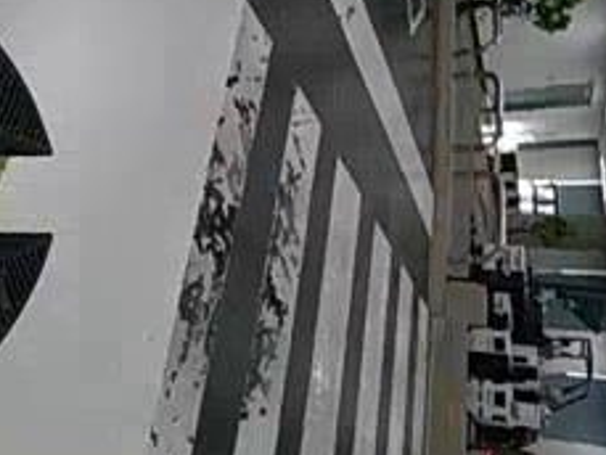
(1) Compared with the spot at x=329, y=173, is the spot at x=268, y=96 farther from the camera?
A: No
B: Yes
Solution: A: No
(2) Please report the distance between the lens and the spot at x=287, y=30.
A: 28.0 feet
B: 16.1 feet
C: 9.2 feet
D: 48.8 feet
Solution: C: 9.2 feet
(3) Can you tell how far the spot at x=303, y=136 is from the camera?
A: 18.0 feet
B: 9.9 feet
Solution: B: 9.9 feet
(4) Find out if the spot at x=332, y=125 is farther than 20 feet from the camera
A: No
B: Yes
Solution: A: No
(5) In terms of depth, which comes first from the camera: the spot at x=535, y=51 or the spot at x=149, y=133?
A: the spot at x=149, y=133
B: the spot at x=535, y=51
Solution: A: the spot at x=149, y=133
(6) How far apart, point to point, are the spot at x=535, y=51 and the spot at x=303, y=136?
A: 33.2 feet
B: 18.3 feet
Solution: A: 33.2 feet
